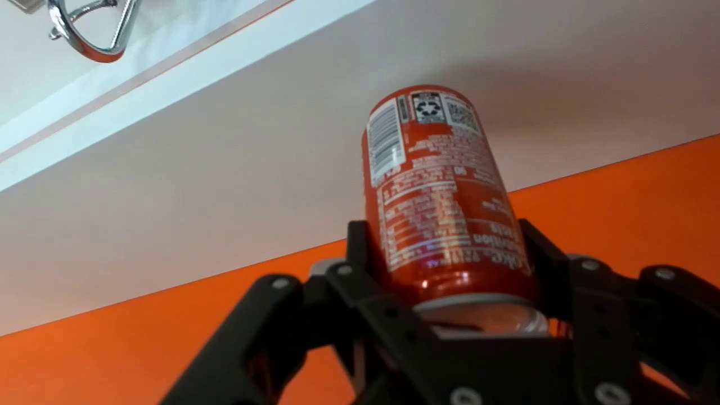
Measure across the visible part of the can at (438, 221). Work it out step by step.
Actual span ≈ 5.1 cm
Edge pixels: (370, 245), (508, 198)
Span in pixels = √((508 − 370)² + (245 − 198)²) = 146 px
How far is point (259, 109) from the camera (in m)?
0.204
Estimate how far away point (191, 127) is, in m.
0.213
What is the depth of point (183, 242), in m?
0.338
